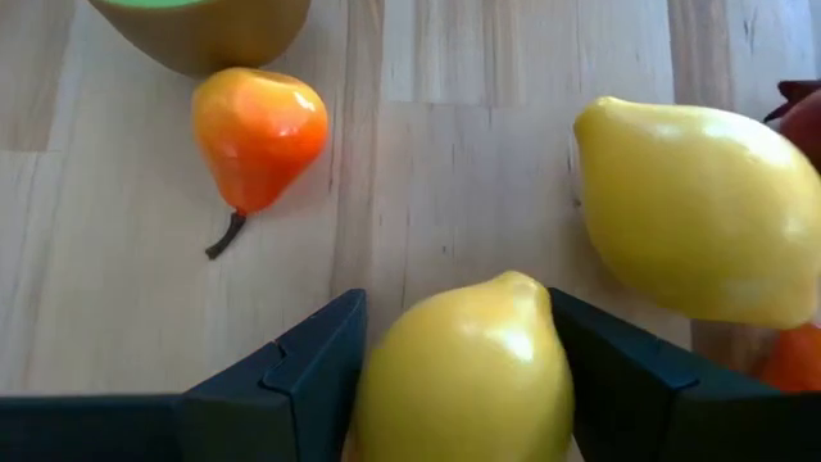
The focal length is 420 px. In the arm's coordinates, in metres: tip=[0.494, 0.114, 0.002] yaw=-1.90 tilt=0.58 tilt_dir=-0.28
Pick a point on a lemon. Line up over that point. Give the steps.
Lemon: at (465, 372)
Where the gripper would land: (459, 301)
Error right in the image ≈ -0.001 m
Error up in the image ≈ -0.013 m
Image right, in the arm's axes = (cos(yaw), sin(yaw)) = (cos(-1.90), sin(-1.90)) = (-0.323, -0.946)
Image up, in the arm's axes = (-sin(yaw), cos(yaw)) = (0.946, -0.323)
Move = error right · image right + error up · image up = -0.001 · (-0.323, -0.946) + (-0.013) · (0.946, -0.323) = (-0.012, 0.005) m
Target = tip + move = (0.494, 0.114) + (-0.012, 0.005) = (0.482, 0.119) m
Distance to move = √((-0.012)² + 0.005²) = 0.013 m
Lined up before the move (within 0.02 m)? 0.013 < 0.02, so yes
